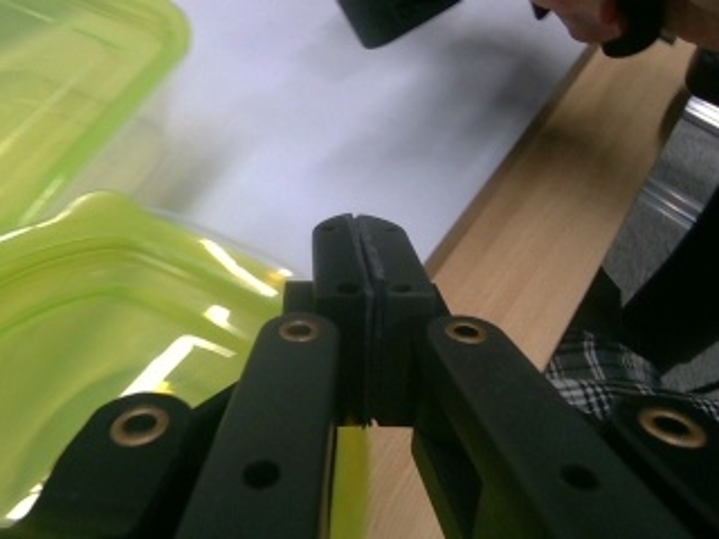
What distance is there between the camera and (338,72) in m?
0.245

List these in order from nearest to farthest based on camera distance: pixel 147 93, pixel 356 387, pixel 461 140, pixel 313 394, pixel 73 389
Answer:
pixel 313 394 < pixel 356 387 < pixel 73 389 < pixel 147 93 < pixel 461 140

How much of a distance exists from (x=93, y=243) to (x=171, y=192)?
4.1 centimetres

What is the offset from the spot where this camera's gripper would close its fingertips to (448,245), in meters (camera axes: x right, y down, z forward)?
(0.037, -0.012, 0.102)

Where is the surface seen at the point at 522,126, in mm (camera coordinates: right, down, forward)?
(82, -72, 253)

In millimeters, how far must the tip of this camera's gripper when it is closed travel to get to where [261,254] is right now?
82

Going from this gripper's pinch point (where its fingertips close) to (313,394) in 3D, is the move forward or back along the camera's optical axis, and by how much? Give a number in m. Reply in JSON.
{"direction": "back", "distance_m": 0.049}

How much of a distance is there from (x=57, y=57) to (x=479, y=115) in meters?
0.203

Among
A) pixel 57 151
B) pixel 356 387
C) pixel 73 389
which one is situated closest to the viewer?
pixel 356 387

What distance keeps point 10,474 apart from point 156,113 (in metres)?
0.150

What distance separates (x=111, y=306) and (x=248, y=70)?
0.134 metres

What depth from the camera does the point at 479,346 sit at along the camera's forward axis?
0.245 feet

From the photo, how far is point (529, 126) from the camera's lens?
0.255m

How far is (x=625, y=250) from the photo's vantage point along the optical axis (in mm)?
958

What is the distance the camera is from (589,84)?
298 millimetres

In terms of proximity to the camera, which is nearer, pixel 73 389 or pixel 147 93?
pixel 73 389

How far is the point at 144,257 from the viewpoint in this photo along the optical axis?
165 mm

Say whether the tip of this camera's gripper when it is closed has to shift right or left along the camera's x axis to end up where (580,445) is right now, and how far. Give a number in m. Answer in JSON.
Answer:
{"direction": "right", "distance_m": 0.024}

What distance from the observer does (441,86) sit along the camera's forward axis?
255 mm

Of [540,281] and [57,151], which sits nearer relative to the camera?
[57,151]

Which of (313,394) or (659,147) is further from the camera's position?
(659,147)

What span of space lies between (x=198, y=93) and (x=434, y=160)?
11.3 cm

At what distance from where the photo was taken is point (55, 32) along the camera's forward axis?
0.719ft

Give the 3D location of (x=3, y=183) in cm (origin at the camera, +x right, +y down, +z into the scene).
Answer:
(-13.7, -3.3, 17.6)

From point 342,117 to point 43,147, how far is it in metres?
0.129

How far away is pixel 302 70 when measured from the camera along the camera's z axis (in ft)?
0.788

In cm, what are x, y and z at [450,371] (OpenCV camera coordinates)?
(1.3, 1.4, 6.9)
